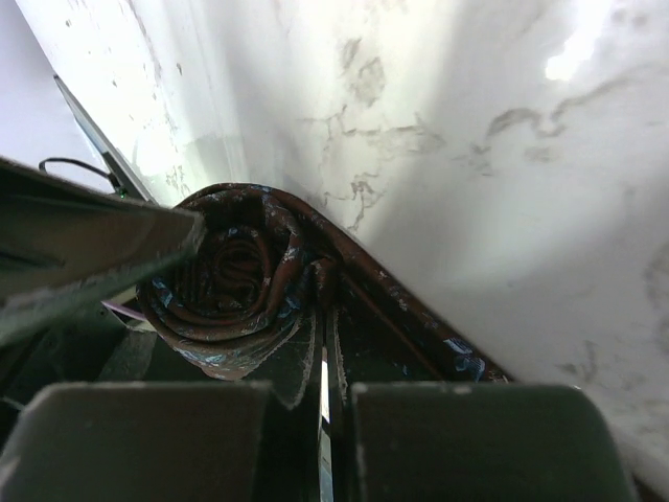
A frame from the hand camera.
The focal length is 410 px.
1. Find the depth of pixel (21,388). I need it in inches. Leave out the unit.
6.0
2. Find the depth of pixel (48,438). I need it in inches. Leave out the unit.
1.2
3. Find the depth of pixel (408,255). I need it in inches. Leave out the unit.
4.1
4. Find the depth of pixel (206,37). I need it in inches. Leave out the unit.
5.2
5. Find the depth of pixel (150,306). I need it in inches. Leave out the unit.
5.4
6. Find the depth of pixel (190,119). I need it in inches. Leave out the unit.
7.6
